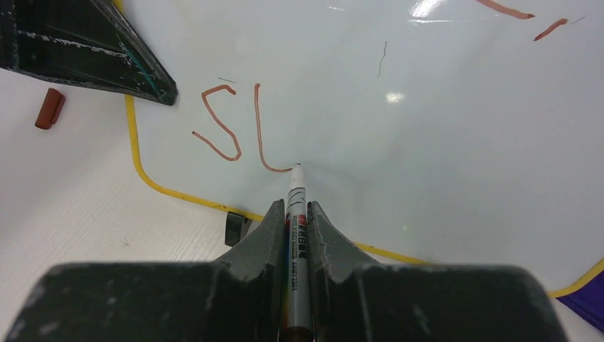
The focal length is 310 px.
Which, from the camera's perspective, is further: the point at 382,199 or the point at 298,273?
the point at 382,199

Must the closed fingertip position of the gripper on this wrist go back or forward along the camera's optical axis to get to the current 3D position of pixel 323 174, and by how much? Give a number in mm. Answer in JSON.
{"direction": "forward", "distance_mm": 79}

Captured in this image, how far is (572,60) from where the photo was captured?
0.165 m

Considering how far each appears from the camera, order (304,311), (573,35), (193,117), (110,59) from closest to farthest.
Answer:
(304,311) → (573,35) → (110,59) → (193,117)

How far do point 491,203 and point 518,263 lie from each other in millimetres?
61

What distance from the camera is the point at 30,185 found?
0.908ft

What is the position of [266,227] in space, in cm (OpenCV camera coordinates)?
(-1.2, 1.9, 10.6)

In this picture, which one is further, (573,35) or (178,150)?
(178,150)

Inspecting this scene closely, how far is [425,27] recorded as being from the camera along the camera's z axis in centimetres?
17.0

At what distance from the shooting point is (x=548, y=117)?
0.181m

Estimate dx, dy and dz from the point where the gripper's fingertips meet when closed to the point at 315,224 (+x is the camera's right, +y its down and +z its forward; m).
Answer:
(0.007, 0.002, -0.042)

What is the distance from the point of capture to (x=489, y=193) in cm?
21.1

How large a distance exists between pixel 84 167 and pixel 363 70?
0.266m

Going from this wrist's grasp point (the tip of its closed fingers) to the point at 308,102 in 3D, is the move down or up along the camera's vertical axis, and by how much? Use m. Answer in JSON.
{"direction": "up", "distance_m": 0.063}

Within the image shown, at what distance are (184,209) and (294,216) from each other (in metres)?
0.171

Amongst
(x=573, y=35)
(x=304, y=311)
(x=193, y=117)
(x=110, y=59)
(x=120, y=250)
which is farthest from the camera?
(x=120, y=250)

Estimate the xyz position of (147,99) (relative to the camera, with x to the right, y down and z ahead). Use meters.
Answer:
(-0.107, -0.051, 0.214)

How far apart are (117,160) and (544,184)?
34.6 cm

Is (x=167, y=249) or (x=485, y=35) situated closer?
(x=485, y=35)

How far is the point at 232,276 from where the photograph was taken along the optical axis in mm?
40

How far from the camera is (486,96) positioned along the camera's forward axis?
0.596 ft

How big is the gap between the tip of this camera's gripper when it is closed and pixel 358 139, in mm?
83

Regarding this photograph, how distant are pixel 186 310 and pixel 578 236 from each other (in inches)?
11.00

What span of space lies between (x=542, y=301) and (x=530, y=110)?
0.193m

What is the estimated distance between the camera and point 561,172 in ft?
0.643

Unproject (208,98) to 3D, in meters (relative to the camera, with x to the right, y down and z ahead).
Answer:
(-0.065, -0.052, 0.216)

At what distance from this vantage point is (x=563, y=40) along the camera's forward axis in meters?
0.162
